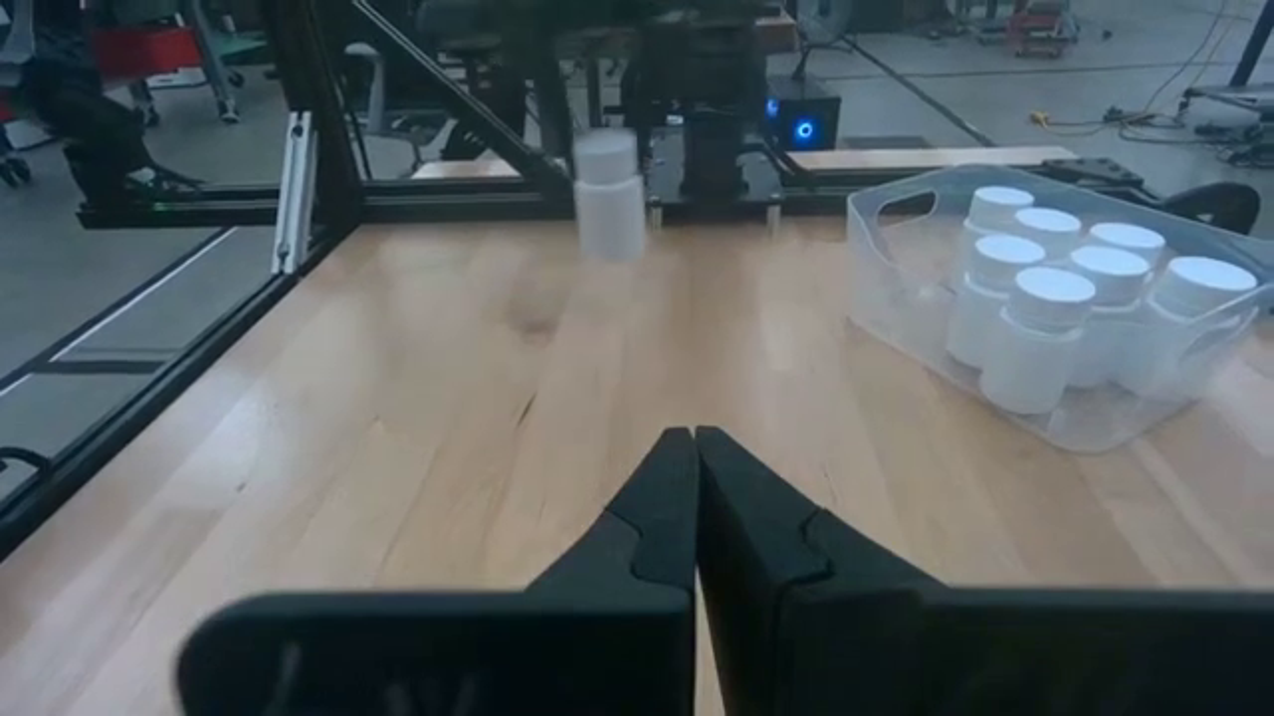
As the crow flies, the bottle at pixel [1038, 335] to the white cap at pixel [1117, 269] is 0.059 metres.
The real-world length of the bottle at pixel [1038, 335] comes to approximately 0.080 metres.
